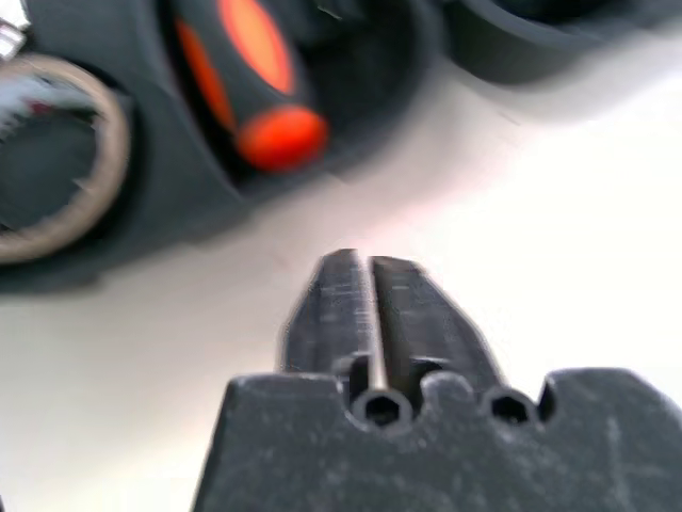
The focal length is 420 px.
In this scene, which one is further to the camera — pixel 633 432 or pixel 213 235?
pixel 213 235

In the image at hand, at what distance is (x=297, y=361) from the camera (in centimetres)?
6.5

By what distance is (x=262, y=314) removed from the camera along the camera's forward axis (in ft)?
0.40

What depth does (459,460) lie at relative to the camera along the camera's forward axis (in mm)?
44

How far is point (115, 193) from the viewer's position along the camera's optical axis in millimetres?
113

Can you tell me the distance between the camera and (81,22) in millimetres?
114

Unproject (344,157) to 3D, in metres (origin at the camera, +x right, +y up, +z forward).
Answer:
(0.002, 0.025, 0.111)

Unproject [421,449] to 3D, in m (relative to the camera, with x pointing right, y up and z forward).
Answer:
(0.009, -0.021, 0.045)

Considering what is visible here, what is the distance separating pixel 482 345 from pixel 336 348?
24mm

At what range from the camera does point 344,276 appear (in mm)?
85

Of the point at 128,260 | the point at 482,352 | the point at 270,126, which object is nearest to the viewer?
the point at 482,352

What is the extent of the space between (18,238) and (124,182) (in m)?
0.03

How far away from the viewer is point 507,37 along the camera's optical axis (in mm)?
114

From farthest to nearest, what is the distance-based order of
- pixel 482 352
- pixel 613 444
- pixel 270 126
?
pixel 270 126, pixel 482 352, pixel 613 444

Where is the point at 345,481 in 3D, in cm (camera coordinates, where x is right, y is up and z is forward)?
(0.1, -2.3, 4.2)

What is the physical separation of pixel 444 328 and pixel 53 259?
0.11m

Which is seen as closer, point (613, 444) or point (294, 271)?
point (613, 444)

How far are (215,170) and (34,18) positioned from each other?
0.07 metres

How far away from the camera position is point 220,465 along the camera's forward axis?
43 millimetres

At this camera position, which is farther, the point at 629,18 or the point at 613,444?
the point at 629,18

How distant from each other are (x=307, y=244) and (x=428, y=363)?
6.7 centimetres

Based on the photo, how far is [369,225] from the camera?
0.12 meters

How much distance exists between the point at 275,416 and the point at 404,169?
0.313ft
